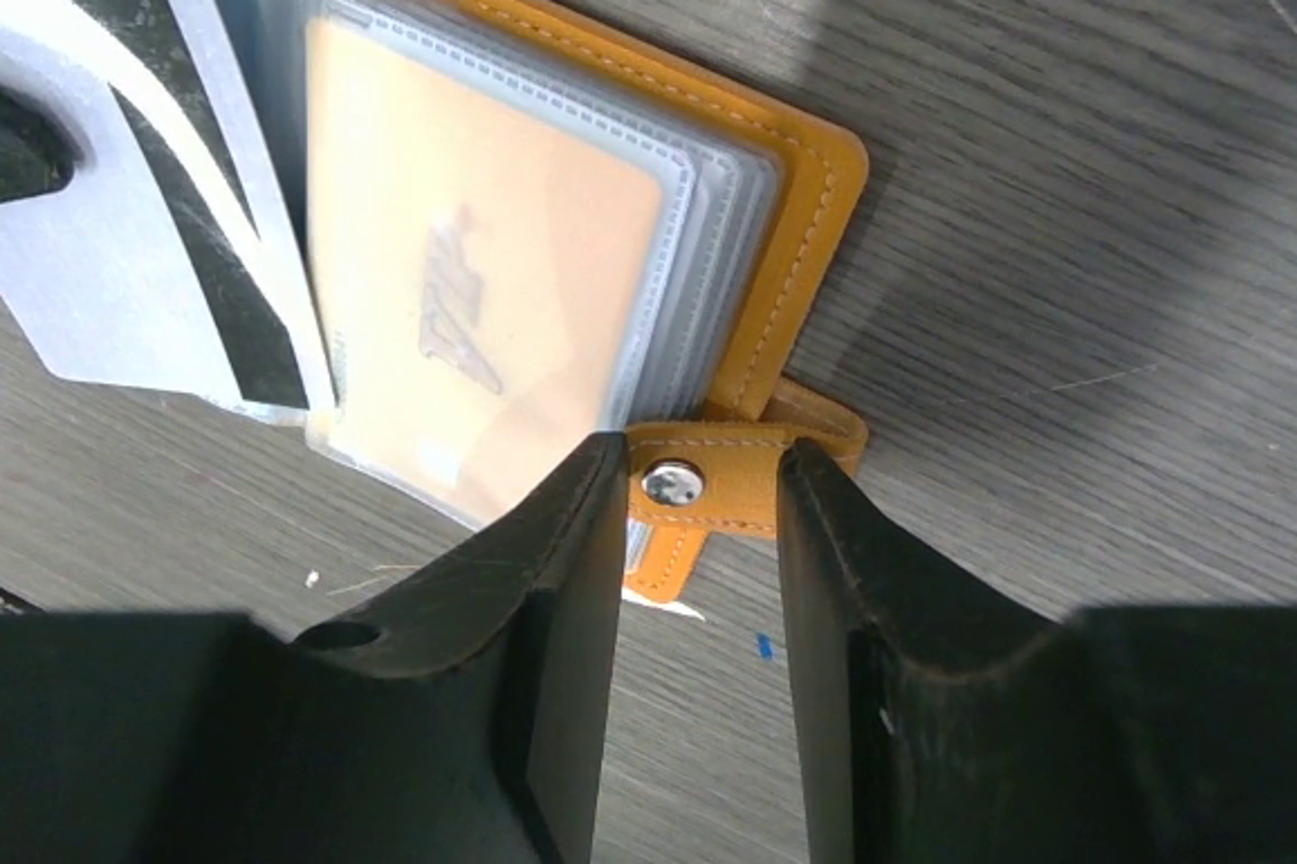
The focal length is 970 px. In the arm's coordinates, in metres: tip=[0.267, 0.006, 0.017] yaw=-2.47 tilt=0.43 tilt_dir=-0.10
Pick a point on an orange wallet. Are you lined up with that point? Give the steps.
Orange wallet: pixel (764, 409)
Going straight down, the gripper lands at: (695, 455)
Error right in the image ≈ 0.009 m
Error up in the image ≈ 0.008 m
Image right, in the arm's axes = (cos(yaw), sin(yaw)) = (cos(-2.47), sin(-2.47)) = (-0.783, -0.622)
Image up, in the arm's axes = (-sin(yaw), cos(yaw)) = (0.622, -0.783)
Move = error right * image right + error up * image up = 0.009 * (-0.783, -0.622) + 0.008 * (0.622, -0.783) = (-0.002, -0.012) m
Target = tip + move = (0.267, 0.006) + (-0.002, -0.012) = (0.265, -0.006) m
Length of the move = sqrt((-0.002)^2 + (-0.012)^2) = 0.012 m
Lined up (within 0.02 m)? 0.012 < 0.02, so yes
